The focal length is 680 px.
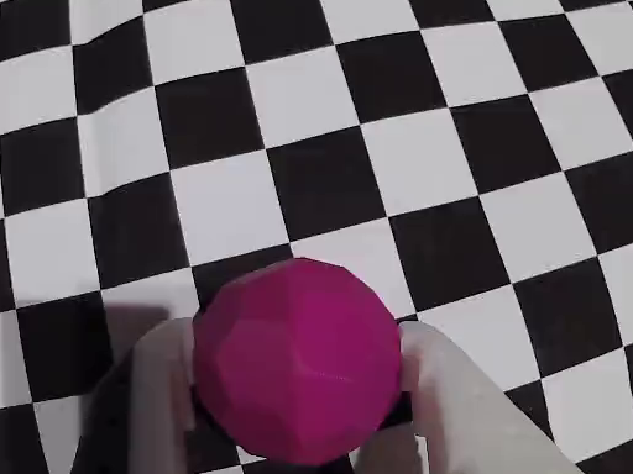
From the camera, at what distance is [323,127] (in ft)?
0.459

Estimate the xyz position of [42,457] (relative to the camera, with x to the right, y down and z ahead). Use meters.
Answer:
(-0.056, 0.045, 0.121)

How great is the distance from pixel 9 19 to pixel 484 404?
5.60 inches

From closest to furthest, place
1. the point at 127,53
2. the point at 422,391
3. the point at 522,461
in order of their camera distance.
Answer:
the point at 522,461, the point at 422,391, the point at 127,53

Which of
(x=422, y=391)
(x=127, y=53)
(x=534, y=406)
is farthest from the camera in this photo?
(x=127, y=53)

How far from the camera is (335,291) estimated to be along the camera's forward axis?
0.110m

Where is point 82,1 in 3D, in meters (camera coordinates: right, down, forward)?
(-0.059, -0.059, 0.151)

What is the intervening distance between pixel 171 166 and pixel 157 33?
3.3 centimetres

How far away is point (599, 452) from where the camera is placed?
0.121 m

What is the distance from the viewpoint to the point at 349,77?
0.143 m

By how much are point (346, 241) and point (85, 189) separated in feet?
0.185

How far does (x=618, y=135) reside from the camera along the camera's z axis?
0.457 ft

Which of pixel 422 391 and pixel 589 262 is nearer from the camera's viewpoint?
pixel 422 391

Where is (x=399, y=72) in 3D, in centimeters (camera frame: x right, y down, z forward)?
(1.8, -3.6, 14.4)

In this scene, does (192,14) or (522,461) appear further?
(192,14)

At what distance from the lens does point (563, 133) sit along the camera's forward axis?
140 millimetres

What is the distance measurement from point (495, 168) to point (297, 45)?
0.166 ft

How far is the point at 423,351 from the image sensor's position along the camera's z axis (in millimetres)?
107

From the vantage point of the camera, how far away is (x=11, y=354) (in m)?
0.127

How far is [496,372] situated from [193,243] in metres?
0.065

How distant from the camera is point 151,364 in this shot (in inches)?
4.13

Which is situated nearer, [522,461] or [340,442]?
[522,461]

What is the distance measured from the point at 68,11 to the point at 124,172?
49 millimetres
